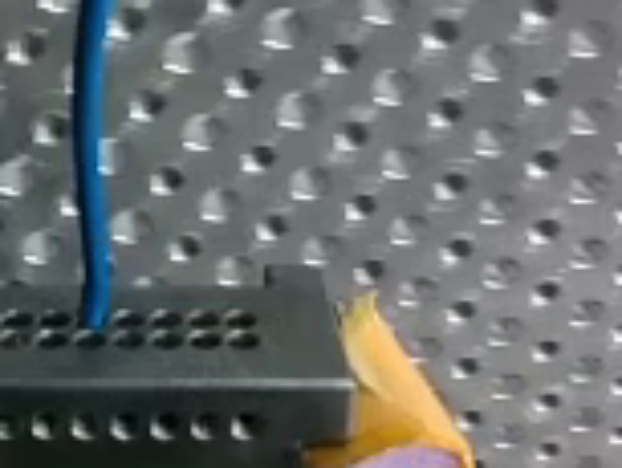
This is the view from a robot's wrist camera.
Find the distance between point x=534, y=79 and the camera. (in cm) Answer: 26.2 cm.
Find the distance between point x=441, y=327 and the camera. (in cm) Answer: 30.5 cm.
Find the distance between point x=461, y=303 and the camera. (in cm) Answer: 30.4 cm.
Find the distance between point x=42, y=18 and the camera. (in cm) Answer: 22.4 cm.
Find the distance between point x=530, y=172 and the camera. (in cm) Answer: 27.9 cm.
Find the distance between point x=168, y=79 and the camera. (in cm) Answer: 24.0 cm.
